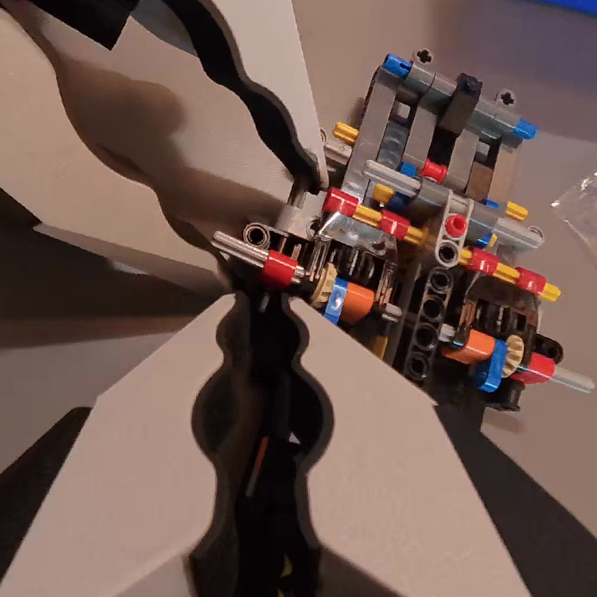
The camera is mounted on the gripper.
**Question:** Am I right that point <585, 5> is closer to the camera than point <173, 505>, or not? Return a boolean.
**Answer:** false

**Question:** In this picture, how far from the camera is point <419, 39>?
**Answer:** 0.218 m

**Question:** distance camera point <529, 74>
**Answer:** 0.229 m

